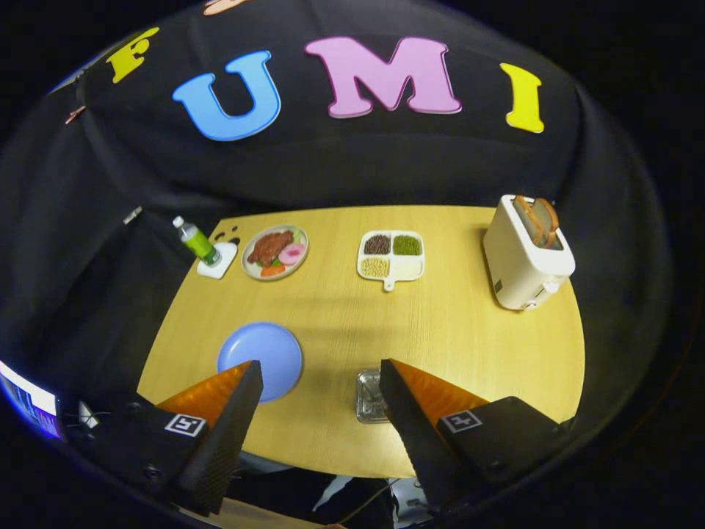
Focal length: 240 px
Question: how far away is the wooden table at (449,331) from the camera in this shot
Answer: 0.424 m

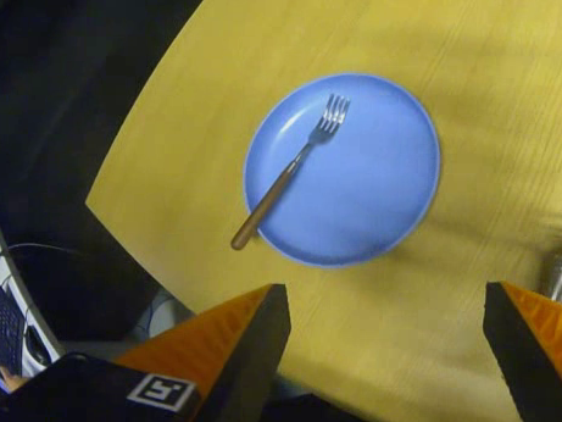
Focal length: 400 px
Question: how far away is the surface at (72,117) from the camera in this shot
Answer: 0.849 m

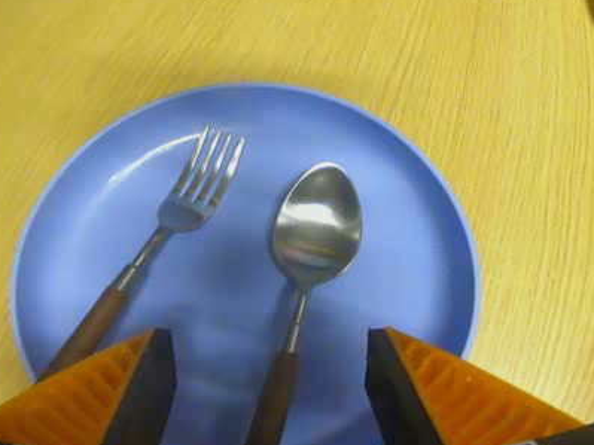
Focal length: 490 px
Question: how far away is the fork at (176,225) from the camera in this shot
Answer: 0.223 m

